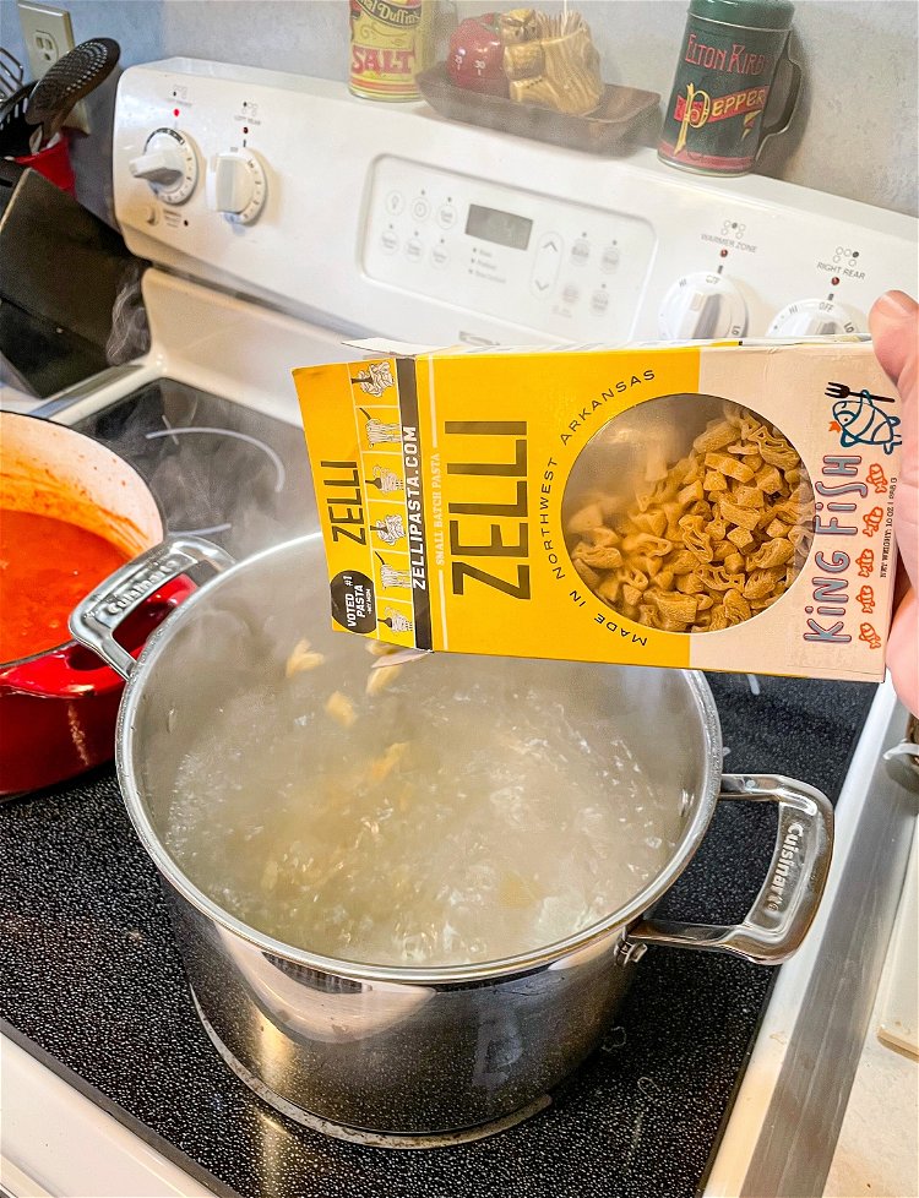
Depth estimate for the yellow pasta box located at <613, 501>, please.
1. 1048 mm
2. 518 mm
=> 2. 518 mm
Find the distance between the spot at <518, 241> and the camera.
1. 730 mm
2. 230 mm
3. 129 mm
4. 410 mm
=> 1. 730 mm
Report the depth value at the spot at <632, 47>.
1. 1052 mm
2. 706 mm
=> 2. 706 mm
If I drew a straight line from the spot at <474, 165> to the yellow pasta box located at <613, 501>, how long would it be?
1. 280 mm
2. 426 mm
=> 1. 280 mm
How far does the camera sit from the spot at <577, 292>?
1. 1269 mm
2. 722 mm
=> 2. 722 mm
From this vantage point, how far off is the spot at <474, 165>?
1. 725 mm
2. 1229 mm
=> 1. 725 mm
